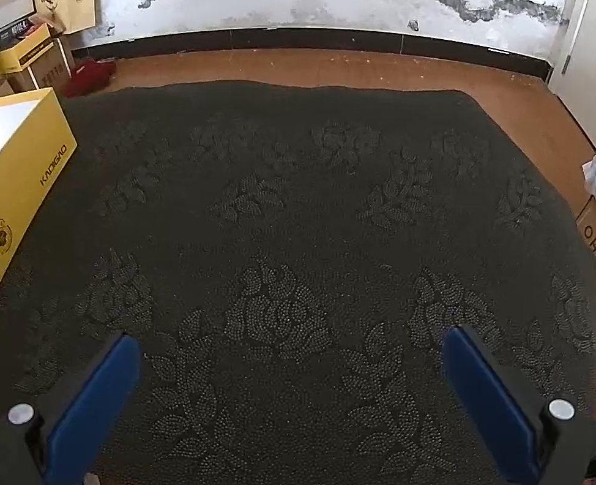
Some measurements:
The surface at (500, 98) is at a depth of 1370 millimetres.
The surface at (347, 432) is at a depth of 268 millimetres.
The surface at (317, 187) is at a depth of 421 millimetres.
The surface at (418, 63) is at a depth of 1503 millimetres.
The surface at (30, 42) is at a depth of 1059 millimetres.
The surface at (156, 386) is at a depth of 288 millimetres.
